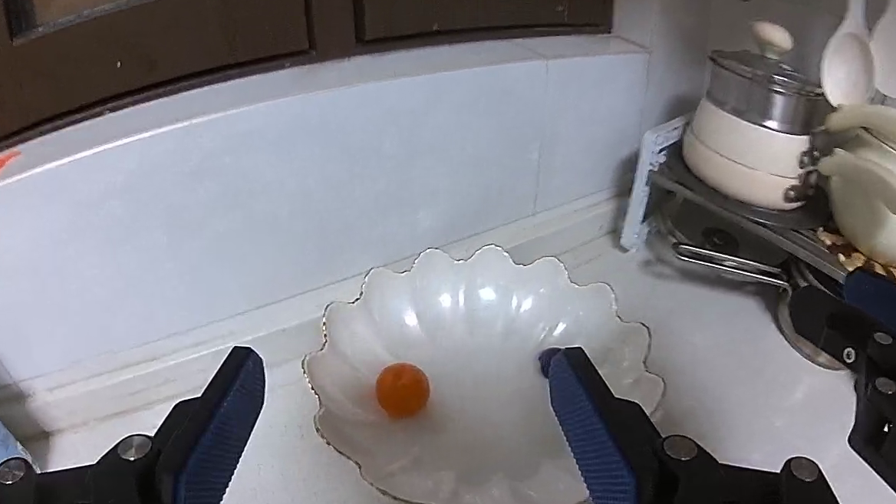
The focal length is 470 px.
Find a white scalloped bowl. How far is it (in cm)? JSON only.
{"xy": [486, 455], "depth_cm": 34.3}
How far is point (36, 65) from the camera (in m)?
0.282
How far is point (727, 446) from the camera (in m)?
0.322
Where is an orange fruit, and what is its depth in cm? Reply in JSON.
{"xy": [401, 389], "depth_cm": 36.9}
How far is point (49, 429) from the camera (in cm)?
34.3
